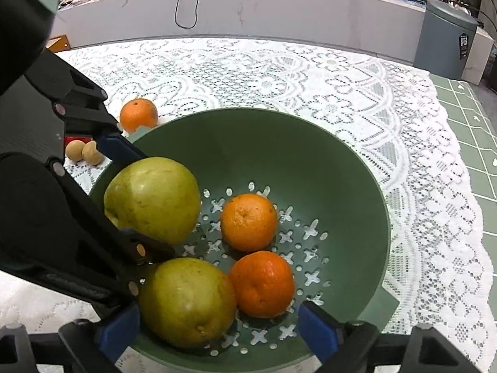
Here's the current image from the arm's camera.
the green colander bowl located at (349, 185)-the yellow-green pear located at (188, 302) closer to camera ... yellow-green pear
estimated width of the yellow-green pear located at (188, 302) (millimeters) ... 58
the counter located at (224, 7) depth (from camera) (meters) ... 1.253
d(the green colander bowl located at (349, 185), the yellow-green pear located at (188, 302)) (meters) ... 0.138
